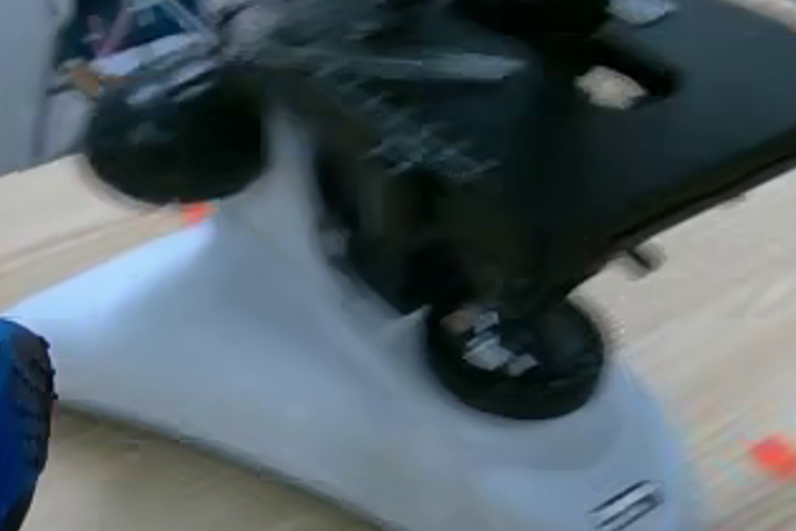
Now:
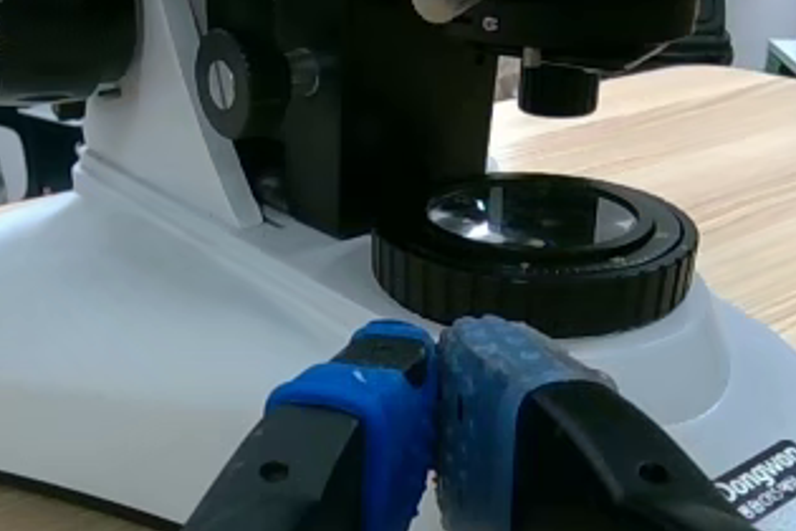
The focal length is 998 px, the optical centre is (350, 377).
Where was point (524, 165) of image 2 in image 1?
hidden
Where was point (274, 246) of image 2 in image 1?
[360, 327]
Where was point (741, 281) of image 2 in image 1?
[688, 258]
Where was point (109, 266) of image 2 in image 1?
[248, 310]
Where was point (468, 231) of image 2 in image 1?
[478, 345]
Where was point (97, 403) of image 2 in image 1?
[246, 409]
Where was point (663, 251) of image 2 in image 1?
[589, 368]
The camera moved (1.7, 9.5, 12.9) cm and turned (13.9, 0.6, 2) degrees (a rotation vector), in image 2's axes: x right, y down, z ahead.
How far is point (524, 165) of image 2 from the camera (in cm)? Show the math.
Match in image 1: hidden, so can't triangulate
Depth by eye ≈ 51.9 cm
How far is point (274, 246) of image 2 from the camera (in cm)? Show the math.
Match in image 1: (360, 327)
Lens distortion: small
Without the rotation = (360, 327) rotated by (-13.9, -0.6, -2) degrees = (352, 571)
Parallax in y = 571 − 246 = 325 px
Pixels from centre = 571 − 377 = 194 px
Depth = (focal length × move down − pixels from centre × move ahead) / parallax = (998 × 9.5 − 194 × 12.9) / 325 = (9481 − 2502.6) / 325 = 6978.4 / 325 = 21.5 cm
